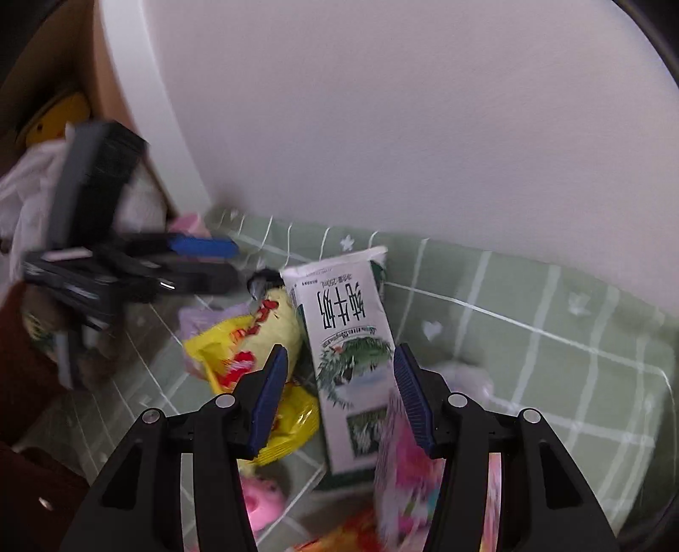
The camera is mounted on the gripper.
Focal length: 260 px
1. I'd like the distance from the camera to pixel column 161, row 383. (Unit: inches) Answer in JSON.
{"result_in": 8.0}
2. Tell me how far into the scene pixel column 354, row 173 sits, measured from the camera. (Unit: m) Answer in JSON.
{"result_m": 0.171}
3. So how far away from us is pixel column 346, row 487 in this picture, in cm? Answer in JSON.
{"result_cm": 14.1}
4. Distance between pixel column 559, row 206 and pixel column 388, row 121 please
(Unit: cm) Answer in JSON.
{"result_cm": 10.8}
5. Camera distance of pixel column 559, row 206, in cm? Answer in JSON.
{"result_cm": 9.9}
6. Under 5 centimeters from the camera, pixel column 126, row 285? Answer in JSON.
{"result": false}
